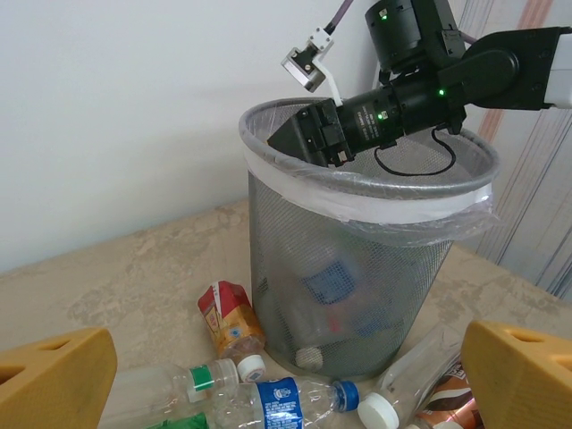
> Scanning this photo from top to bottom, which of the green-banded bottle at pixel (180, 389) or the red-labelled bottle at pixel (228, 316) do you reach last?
The green-banded bottle.
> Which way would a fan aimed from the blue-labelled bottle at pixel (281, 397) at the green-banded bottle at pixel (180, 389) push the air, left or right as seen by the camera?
Left.
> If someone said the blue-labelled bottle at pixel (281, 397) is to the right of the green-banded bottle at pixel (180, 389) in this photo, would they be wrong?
No.
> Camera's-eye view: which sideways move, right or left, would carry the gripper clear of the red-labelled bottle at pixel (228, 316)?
Right.
